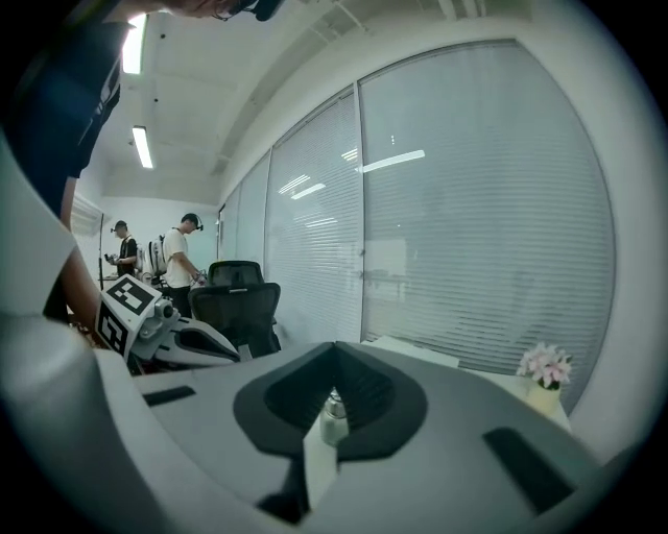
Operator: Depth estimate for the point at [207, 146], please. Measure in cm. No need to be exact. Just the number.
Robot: 206
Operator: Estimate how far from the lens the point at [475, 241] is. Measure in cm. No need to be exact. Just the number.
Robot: 41
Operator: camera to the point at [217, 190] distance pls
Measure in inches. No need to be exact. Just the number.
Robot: 123
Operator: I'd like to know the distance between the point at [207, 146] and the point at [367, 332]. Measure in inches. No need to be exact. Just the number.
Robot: 152
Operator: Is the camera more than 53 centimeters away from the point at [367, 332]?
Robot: Yep
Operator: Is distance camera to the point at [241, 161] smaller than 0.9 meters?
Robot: Nope
